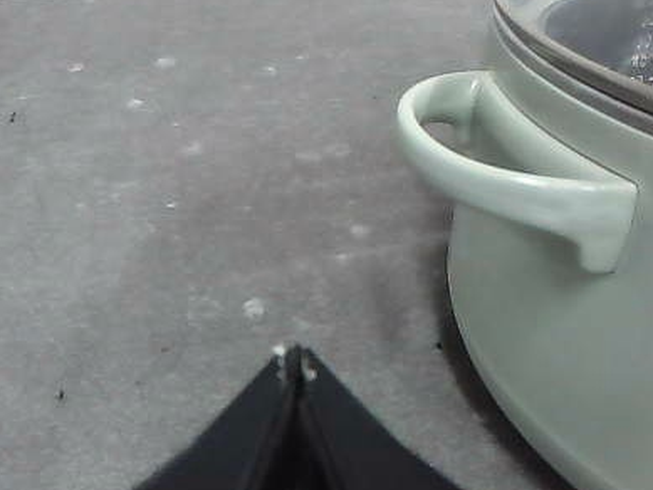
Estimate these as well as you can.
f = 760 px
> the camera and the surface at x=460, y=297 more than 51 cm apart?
no
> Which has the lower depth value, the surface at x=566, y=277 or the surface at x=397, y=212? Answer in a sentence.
The surface at x=566, y=277 is the nearer one.
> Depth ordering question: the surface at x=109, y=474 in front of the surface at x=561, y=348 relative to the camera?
no
